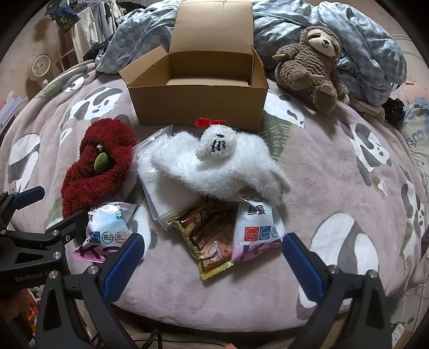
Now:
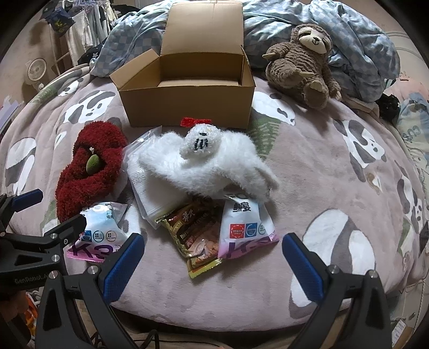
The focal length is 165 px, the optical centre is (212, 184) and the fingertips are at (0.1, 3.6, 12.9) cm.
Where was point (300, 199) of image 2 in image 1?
[310, 203]
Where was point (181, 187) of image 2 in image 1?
[196, 189]
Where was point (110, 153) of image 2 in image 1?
[120, 152]
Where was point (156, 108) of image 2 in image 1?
[167, 106]
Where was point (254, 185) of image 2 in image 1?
[269, 188]
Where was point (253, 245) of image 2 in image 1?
[265, 247]
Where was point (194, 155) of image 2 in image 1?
[211, 156]
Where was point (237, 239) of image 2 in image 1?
[252, 242]
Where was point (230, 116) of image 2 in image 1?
[242, 117]
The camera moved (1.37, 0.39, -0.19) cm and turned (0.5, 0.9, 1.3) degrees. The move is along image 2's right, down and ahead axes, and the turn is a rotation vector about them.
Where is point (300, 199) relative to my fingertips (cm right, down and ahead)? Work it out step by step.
Match in image 1: (310, 203)
Lens distortion: too large to triangulate
Depth by eye: about 24.1 cm
Right of the camera: about 14.4 cm
Down from the camera: about 2.4 cm
Offset = (right, down, depth) - fingertips = (14.4, 2.4, 24.1) - (0.1, 3.6, 12.9) = (14.3, -1.2, 11.2) cm
Between the fingers? no
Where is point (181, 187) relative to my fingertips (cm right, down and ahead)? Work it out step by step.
Match in image 1: (196, 189)
Lens distortion: small
Without the rotation = (196, 189) rotated by (-0.5, -0.9, -1.3) degrees = (194, 191)
Shift in x = 194 - 181 = 13 px
Pixels from centre = 194 - 212 = -18 px
Depth = (focal length * move right - pixels from centre * move ahead) / shift = (165 * 1.37 - (-18) * (-0.19)) / 13 = (226.05 - 3.42) / 13 = 222.63 / 13 = 17.1 cm
Right of the camera = (x - centre x) * depth / focal length = (181 - 212) * 17.1 / 165 = -3.2 cm
Down from the camera = (y - centre y) * depth / focal length = (187 - 184) * 17.1 / 165 = 0.3 cm
Offset = (right, down, depth) - fingertips = (-3.2, 0.3, 17.1) - (0.1, 3.6, 12.9) = (-3.3, -3.3, 4.2) cm
Between the fingers? no
